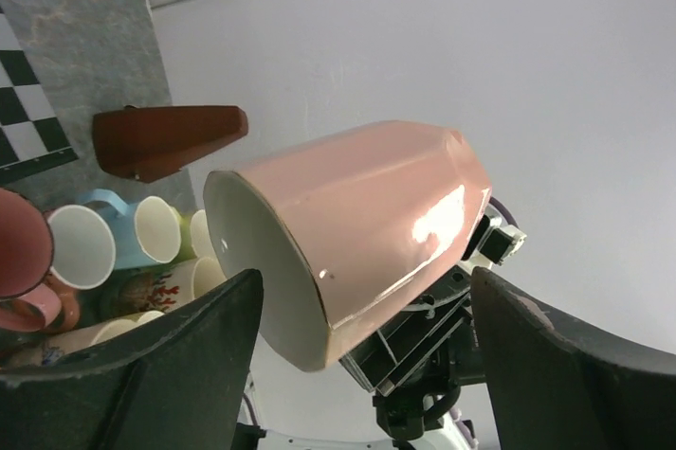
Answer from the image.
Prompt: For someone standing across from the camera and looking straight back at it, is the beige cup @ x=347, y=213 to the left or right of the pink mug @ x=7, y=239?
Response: left

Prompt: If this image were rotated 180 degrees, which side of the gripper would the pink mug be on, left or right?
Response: right

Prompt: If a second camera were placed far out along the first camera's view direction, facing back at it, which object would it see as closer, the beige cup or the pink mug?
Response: the pink mug

